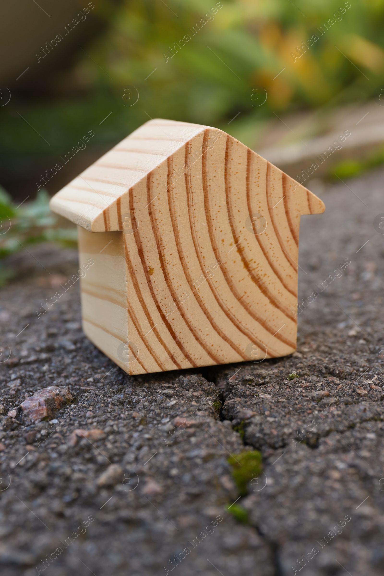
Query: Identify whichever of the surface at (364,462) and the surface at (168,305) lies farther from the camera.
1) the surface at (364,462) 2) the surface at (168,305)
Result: 2)
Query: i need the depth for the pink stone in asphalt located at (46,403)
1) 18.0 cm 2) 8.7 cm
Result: 1)
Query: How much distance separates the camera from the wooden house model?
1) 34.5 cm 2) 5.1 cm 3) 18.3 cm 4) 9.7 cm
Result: 3)
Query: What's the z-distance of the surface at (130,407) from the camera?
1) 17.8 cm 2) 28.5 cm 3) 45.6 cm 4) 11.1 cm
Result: 1)
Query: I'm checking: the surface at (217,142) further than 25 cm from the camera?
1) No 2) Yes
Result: 1)
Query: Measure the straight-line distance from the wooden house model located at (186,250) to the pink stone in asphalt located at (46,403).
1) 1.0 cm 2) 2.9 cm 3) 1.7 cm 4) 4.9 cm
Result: 4)
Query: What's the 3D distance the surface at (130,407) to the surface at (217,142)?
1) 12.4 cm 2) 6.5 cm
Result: 2)
